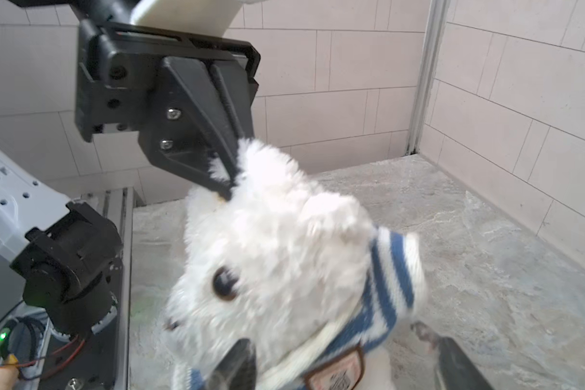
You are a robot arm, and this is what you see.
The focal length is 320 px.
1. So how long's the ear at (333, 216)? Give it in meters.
approx. 0.031m
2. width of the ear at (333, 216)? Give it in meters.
approx. 0.018m
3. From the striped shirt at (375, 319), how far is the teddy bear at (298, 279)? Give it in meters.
approx. 0.041m
